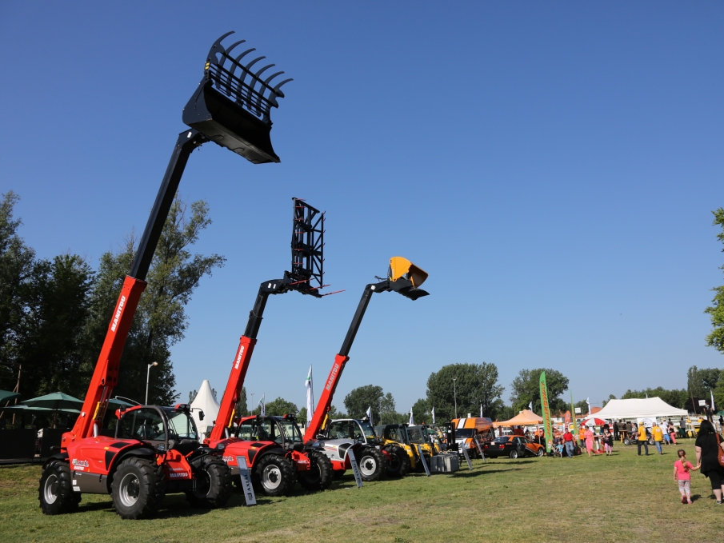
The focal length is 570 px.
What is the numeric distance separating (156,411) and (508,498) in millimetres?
7779

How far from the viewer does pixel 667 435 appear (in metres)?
36.7

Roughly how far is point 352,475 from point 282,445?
5172mm

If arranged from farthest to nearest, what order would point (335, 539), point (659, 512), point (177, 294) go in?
point (177, 294) > point (659, 512) > point (335, 539)

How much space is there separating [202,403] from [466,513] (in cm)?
2657

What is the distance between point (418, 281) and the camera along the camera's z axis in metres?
19.4

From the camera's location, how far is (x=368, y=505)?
1205 centimetres

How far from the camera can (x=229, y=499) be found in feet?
42.3

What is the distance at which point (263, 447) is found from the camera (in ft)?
47.2

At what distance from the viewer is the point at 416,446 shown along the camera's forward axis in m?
20.4

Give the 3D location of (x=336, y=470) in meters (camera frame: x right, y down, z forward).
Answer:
(-0.78, 6.11, 17.61)

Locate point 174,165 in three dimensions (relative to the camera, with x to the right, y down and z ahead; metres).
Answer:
(-4.06, -2.28, 12.47)

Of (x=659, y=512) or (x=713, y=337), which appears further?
(x=713, y=337)

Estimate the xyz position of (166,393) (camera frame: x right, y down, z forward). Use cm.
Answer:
(-1441, 904, 4270)

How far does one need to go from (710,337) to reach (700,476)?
27.5 metres

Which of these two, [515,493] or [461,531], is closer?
[461,531]

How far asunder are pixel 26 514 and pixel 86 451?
2272 millimetres

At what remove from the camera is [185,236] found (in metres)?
39.0

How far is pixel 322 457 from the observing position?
15746 mm

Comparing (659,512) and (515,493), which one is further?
(515,493)

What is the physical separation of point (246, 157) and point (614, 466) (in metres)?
16.9

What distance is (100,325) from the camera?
3738cm

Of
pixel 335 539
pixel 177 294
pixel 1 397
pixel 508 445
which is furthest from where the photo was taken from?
pixel 177 294
